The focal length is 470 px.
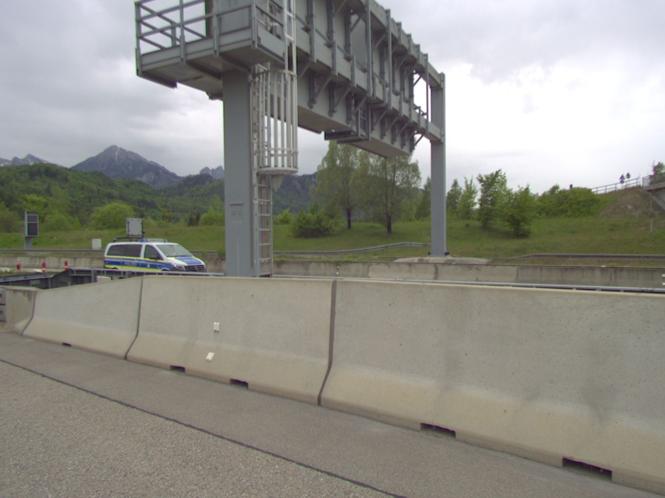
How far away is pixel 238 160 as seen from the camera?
908cm

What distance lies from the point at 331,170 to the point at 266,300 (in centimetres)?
5203

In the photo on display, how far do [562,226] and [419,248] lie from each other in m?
19.2

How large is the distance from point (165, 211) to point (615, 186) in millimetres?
62269

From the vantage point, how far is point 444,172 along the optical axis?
22337mm

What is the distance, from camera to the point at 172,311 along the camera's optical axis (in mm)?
6206

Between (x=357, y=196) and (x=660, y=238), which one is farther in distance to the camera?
(x=357, y=196)

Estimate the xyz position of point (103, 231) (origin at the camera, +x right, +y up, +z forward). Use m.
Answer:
(-36.13, 2.67, 74.95)

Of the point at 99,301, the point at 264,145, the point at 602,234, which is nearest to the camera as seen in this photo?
the point at 99,301

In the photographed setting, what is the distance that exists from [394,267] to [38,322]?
647 inches

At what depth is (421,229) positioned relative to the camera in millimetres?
55087

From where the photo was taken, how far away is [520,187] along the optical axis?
48.5 m

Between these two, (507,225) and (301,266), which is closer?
(301,266)

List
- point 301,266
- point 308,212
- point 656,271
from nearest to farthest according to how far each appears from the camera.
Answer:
1. point 656,271
2. point 301,266
3. point 308,212

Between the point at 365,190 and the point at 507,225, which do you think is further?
the point at 507,225

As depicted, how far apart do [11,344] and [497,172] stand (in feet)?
164

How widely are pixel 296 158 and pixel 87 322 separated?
4.45m

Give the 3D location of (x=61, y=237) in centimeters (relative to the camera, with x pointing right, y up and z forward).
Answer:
(-4236, 180, 7425)

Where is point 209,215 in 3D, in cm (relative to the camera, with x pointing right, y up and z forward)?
(-1998, 530, 7684)

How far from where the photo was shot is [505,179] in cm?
6152

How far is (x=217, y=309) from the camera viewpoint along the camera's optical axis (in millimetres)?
5606

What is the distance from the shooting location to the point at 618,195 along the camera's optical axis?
58.9 metres

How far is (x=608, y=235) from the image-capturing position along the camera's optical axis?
42.6m
